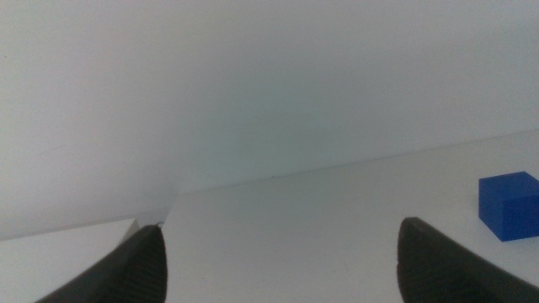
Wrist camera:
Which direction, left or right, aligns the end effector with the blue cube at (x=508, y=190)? right
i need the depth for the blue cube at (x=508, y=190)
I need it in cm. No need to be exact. ~39 cm
